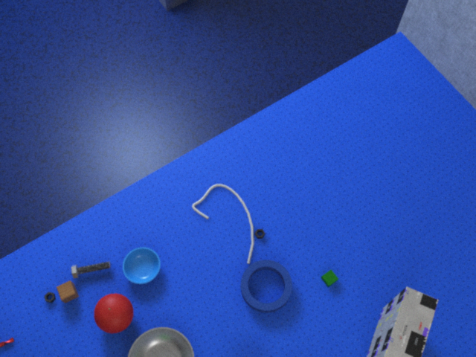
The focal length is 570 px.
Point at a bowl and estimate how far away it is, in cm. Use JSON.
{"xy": [141, 265], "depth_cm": 120.8}
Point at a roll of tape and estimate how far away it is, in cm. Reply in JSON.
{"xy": [273, 268], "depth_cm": 118.4}
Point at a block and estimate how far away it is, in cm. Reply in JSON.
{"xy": [329, 278], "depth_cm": 118.5}
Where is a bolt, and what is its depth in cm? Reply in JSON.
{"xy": [89, 268], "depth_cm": 119.1}
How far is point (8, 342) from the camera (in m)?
1.14
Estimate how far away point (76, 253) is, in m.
1.22
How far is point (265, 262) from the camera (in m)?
1.19
